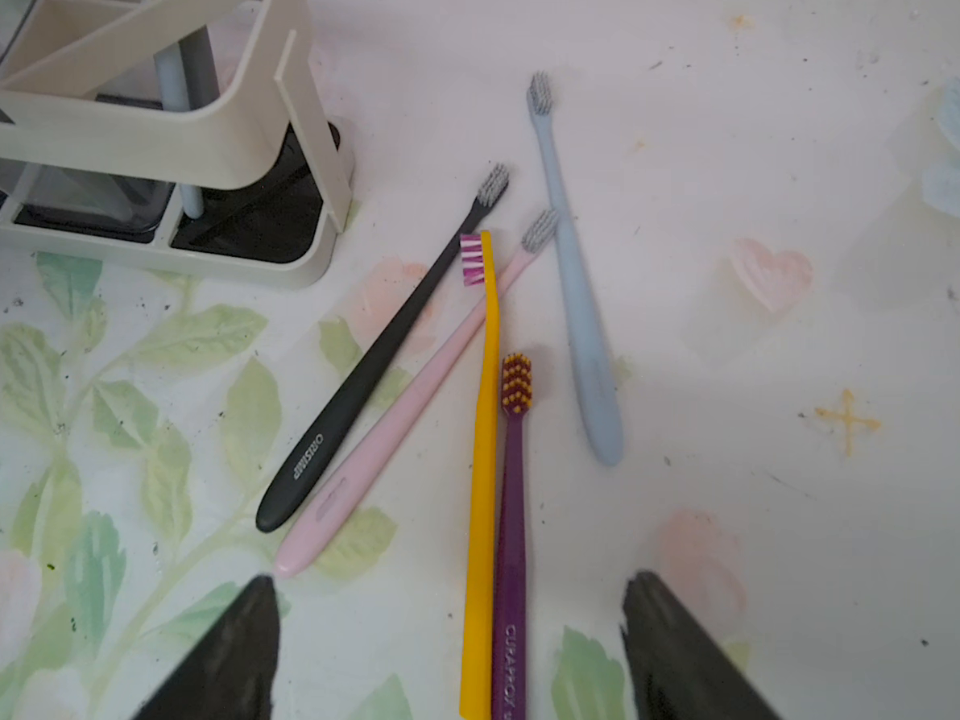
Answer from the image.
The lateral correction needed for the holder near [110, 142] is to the left.
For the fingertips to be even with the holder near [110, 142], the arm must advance 104 mm.
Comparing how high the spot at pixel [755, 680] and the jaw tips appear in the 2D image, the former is lower.
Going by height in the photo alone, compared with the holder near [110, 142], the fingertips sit lower.
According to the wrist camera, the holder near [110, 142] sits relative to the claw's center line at 51 mm up.
